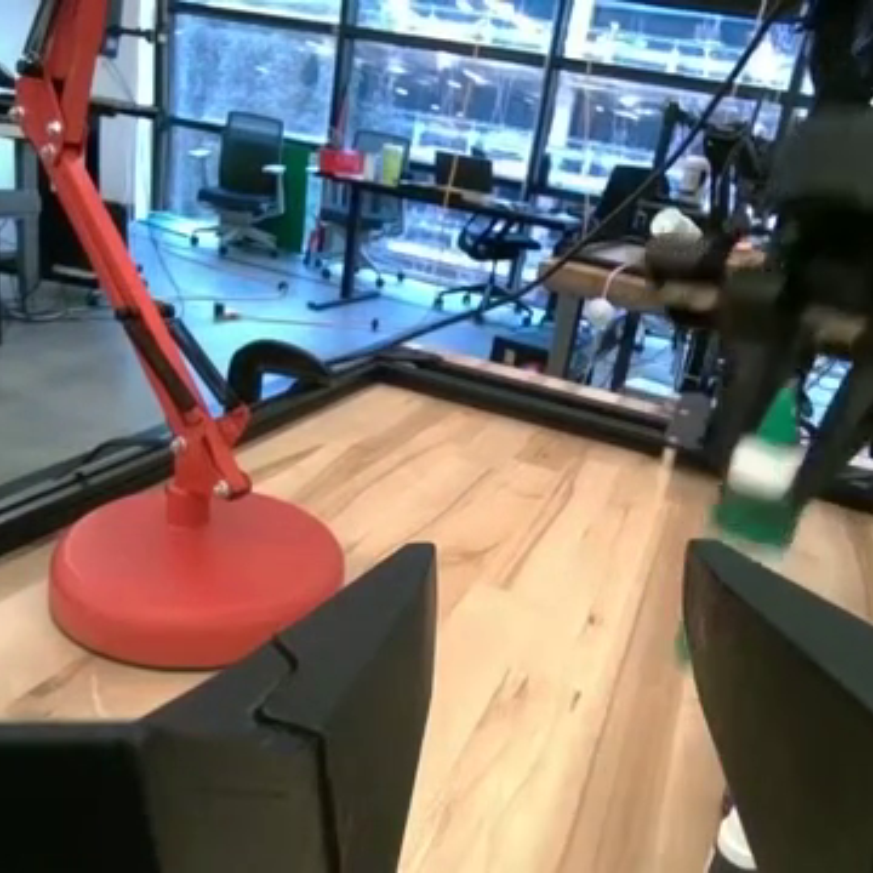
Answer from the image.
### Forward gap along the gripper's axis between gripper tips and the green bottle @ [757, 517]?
Approx. 19.5 centimetres.

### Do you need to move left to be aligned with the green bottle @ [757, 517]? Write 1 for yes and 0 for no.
0

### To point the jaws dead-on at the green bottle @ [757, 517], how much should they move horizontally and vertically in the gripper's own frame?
Right by 9.7 centimetres, down by 8.2 centimetres.

